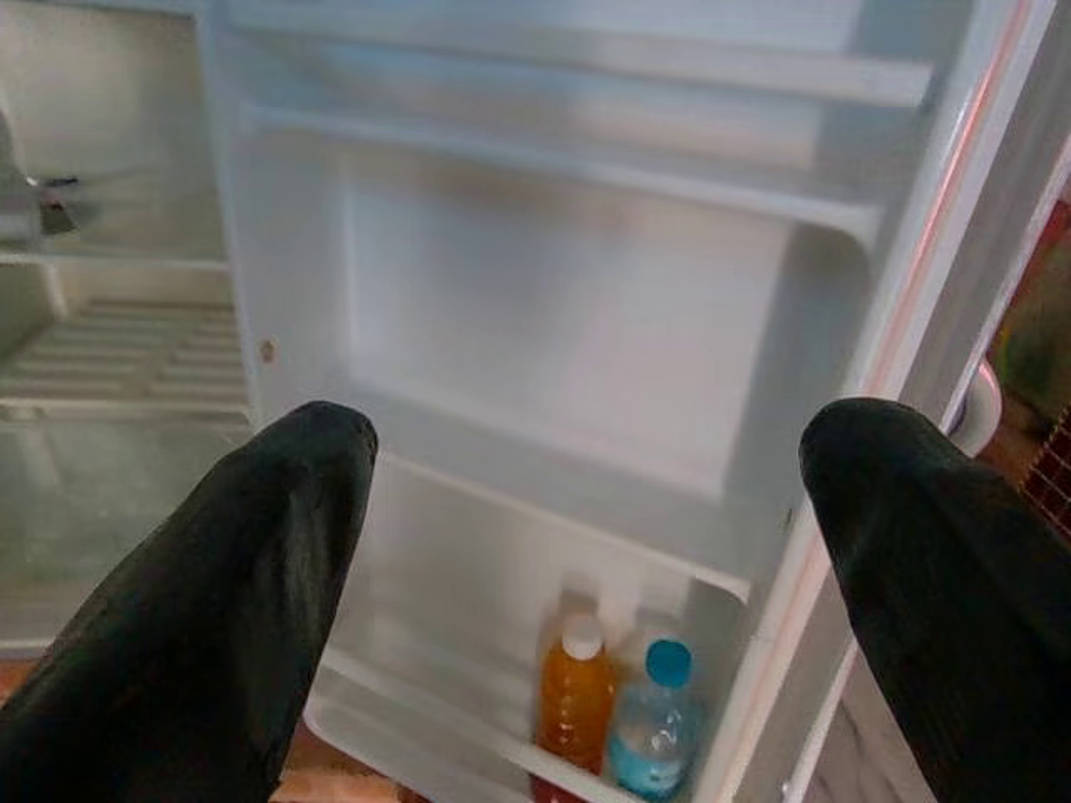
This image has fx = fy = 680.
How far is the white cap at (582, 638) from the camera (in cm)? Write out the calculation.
Actual span ≈ 3.5 cm
Opposite edges: (582, 614), (582, 659)
Apparent span = 659 - 614 = 45 px
Depth = focal length * actual span / apparent span = 680 * 3.5 / 45 = 52.9 cm
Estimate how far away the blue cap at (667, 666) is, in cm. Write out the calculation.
Actual span ≈ 3.0 cm
Opposite edges: (664, 686), (672, 640)
Apparent span = sqrt((672 - 664)^2 + (686 - 640)^2) = 47 px
Depth = focal length * actual span / apparent span = 680 * 3.0 / 47 = 43.4 cm
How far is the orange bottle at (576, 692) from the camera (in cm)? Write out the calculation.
Actual span ≈ 10.5 cm
Opposite edges: (571, 761), (583, 614)
Apparent span = sqrt((583 - 571)^2 + (761 - 614)^2) = 147 px
Depth = focal length * actual span / apparent span = 680 * 10.5 / 147 = 48.6 cm
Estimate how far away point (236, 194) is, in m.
0.355
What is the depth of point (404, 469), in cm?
42.0
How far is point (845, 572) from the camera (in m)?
0.091
